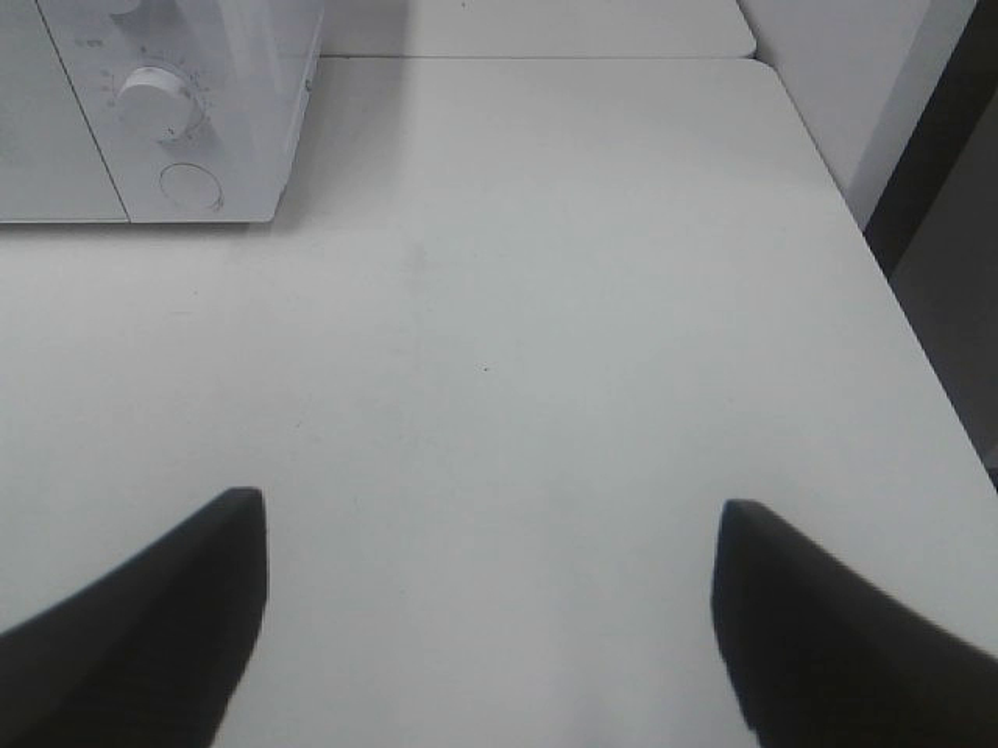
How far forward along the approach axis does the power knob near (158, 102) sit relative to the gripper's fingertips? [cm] 34.3 centimeters
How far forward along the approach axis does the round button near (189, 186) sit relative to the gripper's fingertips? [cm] 38.6 centimeters
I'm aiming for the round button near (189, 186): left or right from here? left
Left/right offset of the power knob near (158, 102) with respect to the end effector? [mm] left 176 millimeters
